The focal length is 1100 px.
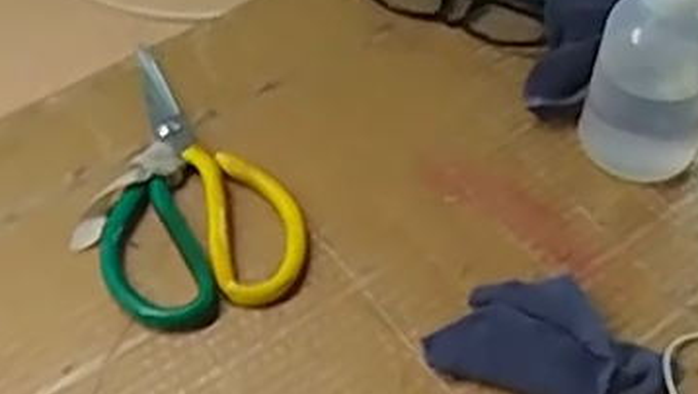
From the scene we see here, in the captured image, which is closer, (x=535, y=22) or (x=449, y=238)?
(x=449, y=238)

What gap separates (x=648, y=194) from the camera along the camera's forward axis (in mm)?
593

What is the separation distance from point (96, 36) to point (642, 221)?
34.7 cm

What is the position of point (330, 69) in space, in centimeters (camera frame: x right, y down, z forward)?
(-1.1, -7.8, 67.5)

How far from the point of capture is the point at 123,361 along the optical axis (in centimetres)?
53.6

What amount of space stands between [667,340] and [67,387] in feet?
0.949

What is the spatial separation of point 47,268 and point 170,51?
6.76 inches

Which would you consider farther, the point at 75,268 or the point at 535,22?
the point at 535,22

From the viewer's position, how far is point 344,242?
0.580m

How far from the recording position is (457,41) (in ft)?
2.216

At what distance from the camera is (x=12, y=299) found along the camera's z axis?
56.1 cm

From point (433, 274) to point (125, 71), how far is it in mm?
230

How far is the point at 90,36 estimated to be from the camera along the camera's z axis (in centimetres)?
68.5

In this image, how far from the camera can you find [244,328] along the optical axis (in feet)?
1.791

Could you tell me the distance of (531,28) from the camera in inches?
25.84

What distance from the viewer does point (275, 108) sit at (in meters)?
0.654

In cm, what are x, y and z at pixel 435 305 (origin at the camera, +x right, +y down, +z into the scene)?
(4.4, 5.4, 54.8)

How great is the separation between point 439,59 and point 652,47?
0.159m

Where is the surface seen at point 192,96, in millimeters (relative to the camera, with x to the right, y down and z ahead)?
(-92, -60, 658)

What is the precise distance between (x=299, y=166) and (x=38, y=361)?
0.575 feet
